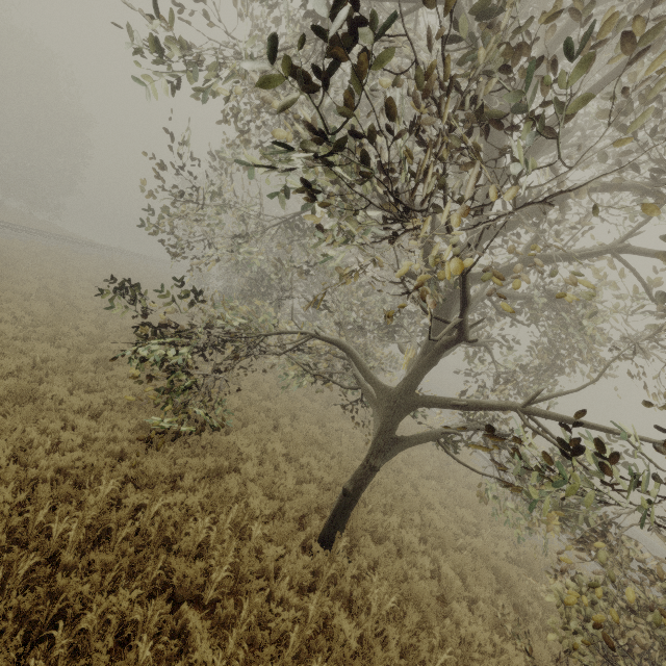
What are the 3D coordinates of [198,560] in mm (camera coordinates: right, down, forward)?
(-2191, 3697, 5414)

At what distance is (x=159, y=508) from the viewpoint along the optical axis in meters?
5.72

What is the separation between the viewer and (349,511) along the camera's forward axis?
22.2 feet

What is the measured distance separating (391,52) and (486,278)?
154 cm

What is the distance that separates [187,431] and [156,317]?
1080 centimetres

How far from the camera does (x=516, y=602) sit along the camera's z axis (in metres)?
7.79

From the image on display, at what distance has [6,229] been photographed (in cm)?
2311

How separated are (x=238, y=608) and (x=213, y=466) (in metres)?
3.57

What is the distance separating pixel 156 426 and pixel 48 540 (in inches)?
83.6

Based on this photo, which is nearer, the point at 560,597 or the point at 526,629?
the point at 560,597

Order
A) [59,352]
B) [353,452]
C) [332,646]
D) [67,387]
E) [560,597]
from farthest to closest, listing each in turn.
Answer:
1. [353,452]
2. [59,352]
3. [67,387]
4. [560,597]
5. [332,646]

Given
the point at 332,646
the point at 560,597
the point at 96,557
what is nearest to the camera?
the point at 96,557

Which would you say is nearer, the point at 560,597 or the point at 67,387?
the point at 560,597

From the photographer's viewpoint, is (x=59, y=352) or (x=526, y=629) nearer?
(x=526, y=629)

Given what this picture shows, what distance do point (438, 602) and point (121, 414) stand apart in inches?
323

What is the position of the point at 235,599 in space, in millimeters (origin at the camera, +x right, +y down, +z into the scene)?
(-1533, 4205, 5246)

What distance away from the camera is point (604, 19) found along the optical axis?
2701mm

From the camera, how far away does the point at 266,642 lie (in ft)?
14.8

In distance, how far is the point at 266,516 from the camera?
6.84 metres

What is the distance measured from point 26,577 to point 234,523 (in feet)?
9.78

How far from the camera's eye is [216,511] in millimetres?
6242

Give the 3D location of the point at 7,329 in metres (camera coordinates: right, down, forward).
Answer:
(-9.44, -0.11, 9.66)

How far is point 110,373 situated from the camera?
31.7ft
